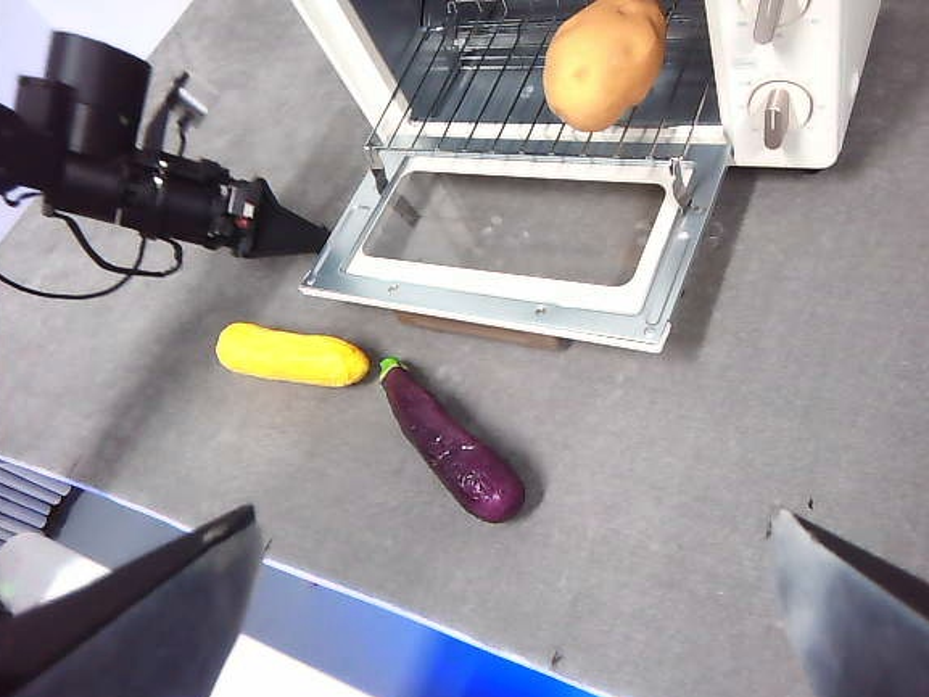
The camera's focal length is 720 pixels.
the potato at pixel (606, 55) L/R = Right.
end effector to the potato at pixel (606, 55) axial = 35 cm.
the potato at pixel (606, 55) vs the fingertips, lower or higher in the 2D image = Higher.
